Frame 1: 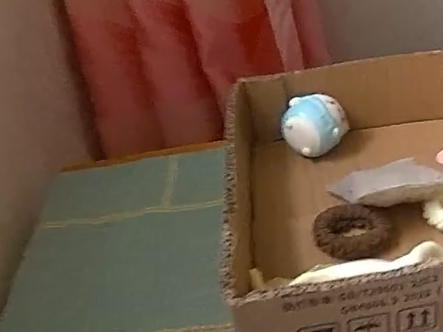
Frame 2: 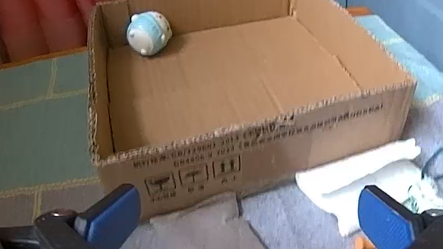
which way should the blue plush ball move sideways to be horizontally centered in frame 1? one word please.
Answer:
left
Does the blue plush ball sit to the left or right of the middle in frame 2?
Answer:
left
